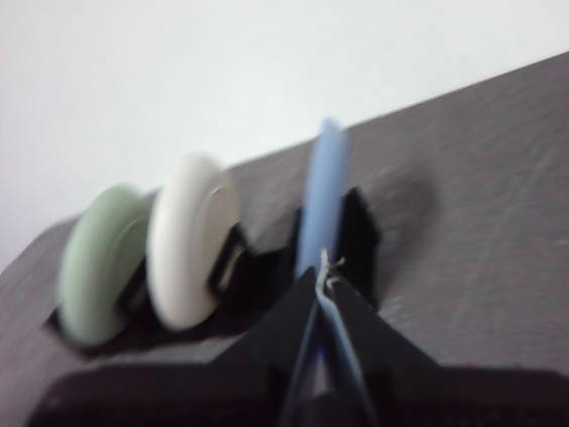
* **the green plate located at x=98, y=263 size along longest axis:** 18 centimetres
